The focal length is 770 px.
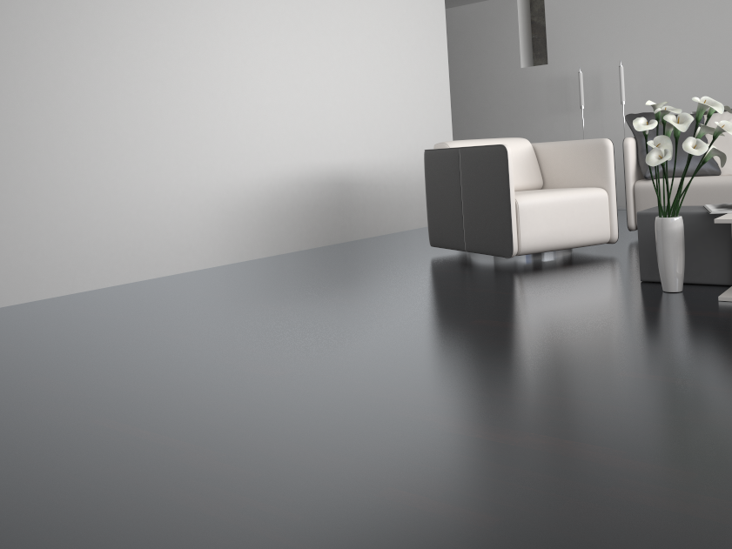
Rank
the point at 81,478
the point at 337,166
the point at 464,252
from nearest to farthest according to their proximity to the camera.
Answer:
1. the point at 81,478
2. the point at 464,252
3. the point at 337,166

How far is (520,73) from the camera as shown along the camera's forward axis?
7901 millimetres

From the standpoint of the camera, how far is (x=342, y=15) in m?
5.69

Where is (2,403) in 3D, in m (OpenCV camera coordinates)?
(-1.03, 0.36, 2.26)

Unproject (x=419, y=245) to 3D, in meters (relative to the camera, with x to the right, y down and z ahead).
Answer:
(0.37, -0.20, 5.33)

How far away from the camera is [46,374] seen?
8.32 feet

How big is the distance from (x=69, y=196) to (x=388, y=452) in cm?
302

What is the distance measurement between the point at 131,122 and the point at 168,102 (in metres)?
0.29

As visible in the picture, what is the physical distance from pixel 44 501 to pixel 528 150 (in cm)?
384

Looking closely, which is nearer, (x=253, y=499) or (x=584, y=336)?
(x=253, y=499)

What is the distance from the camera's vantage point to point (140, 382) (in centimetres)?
237

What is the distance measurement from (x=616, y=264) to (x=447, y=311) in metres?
1.35

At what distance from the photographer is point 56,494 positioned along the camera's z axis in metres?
1.61

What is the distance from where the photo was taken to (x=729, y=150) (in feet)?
16.2

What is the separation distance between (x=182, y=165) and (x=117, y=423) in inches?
114

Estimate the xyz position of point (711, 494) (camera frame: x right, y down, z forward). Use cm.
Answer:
(61, 39, 141)

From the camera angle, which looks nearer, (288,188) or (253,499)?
(253,499)

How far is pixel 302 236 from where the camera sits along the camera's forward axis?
18.0 feet

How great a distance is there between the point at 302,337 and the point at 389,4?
4.14 metres

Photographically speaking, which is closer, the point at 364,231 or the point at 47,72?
the point at 47,72

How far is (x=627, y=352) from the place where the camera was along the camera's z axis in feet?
7.66

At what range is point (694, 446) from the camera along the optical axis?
1618mm

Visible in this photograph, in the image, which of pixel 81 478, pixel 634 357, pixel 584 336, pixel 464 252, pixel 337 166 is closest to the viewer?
pixel 81 478
